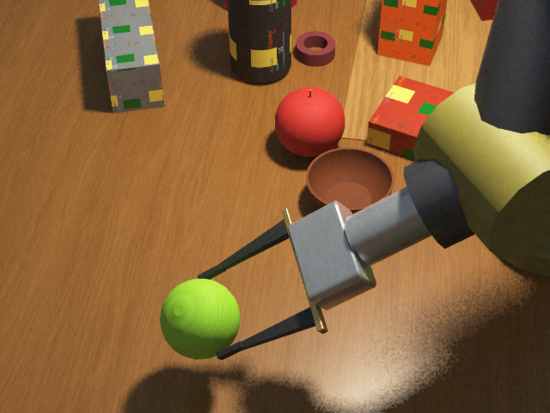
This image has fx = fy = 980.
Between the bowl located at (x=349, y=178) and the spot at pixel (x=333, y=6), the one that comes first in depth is the bowl located at (x=349, y=178).
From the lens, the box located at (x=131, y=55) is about 120 centimeters away.
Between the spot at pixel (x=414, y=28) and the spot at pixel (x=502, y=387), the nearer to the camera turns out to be the spot at pixel (x=502, y=387).
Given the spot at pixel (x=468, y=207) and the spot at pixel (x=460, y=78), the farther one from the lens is the spot at pixel (x=460, y=78).
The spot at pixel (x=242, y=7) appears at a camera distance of 118 centimeters.
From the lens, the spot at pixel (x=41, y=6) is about 139 centimeters away.
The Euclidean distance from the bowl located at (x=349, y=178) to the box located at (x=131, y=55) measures 31 centimeters.
